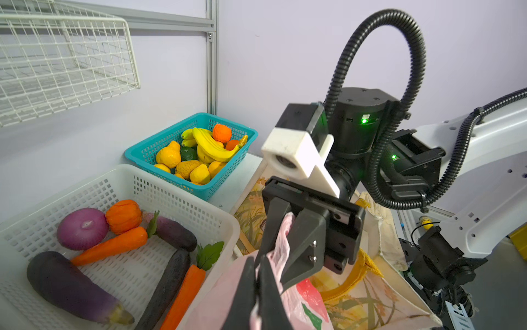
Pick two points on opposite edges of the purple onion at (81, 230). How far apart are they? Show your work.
Physical size ≈ 7.2 cm
Edges: (75, 211), (88, 248)
Size in pixels = √((88 − 75)² + (248 − 211)²) = 39 px
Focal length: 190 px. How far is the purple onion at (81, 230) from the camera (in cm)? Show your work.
Distance from the camera = focal length × physical size / size in pixels = 190 × 7.2 / 39 = 35.1 cm
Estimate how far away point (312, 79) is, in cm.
60.7
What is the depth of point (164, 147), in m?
0.599
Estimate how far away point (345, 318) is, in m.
0.300
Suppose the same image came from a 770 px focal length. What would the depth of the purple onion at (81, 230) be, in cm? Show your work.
Distance from the camera = focal length × physical size / size in pixels = 770 × 7.2 / 39 = 142.2 cm
